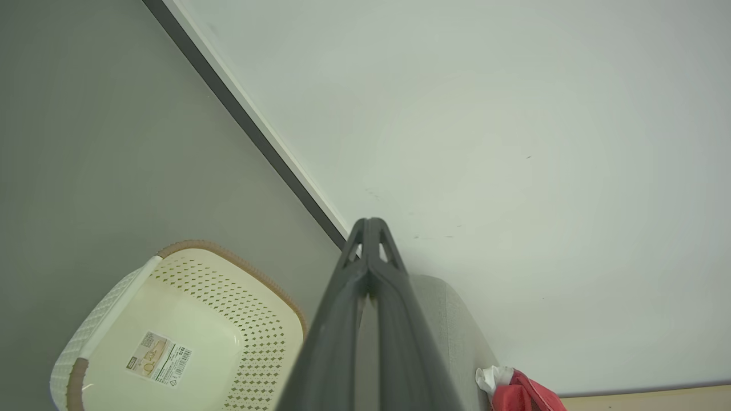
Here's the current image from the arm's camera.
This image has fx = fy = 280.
**State how much farther from the camera pixel <408, 206> is than the barcode sticker near <159, 358>. A rough figure will do. Say it as you would aloud.**
Thirty-four centimetres

**Camera distance of pixel <473, 136>? A rough figure will do. Say it as you would aloud.**
Sixty-one centimetres

**How far back from the lens is pixel <545, 153>? A rough figure will do. Say it as you would aloud.**
Sixty-one centimetres

